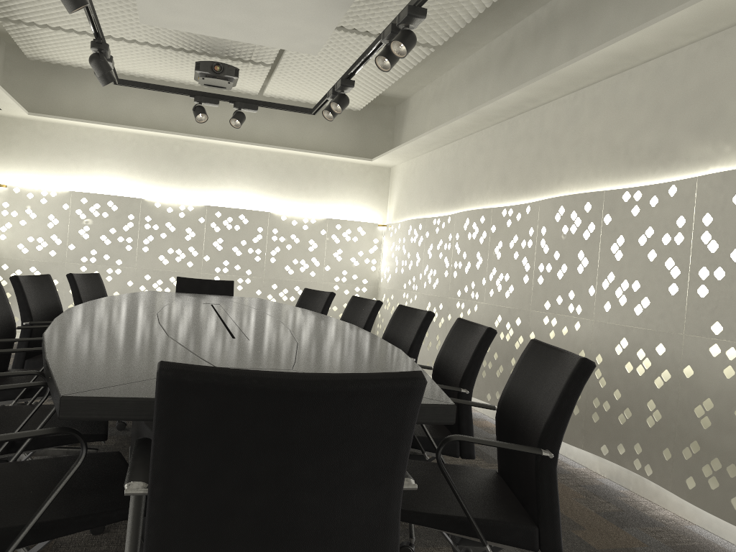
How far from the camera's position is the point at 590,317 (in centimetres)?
322

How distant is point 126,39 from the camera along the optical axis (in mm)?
4766

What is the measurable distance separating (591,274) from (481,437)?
116 centimetres

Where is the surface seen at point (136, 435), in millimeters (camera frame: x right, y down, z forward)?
(-782, 541, 2157)

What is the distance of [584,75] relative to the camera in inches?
131

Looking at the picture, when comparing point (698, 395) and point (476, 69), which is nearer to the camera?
point (698, 395)

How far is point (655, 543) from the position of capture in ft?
7.67

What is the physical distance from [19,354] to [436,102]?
13.1ft

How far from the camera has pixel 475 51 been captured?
16.2ft

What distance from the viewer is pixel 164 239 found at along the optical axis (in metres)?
5.99

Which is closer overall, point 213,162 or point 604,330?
point 604,330

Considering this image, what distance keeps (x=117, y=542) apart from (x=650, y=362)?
7.52 feet

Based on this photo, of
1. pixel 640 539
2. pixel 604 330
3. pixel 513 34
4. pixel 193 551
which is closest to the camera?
pixel 193 551

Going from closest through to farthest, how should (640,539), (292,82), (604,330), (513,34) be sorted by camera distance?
(640,539) < (604,330) < (513,34) < (292,82)

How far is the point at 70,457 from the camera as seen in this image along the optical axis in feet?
5.23

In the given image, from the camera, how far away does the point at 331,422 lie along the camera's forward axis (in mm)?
973

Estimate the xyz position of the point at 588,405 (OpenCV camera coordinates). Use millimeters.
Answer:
(1099, 643, 3179)

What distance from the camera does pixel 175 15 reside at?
332cm

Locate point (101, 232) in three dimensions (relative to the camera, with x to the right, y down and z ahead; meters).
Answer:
(-2.44, -0.40, 5.84)

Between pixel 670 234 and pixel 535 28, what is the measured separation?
1973mm

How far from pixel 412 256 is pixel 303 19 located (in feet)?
9.36

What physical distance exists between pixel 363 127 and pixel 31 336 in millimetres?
4398

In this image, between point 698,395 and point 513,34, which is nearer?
point 698,395
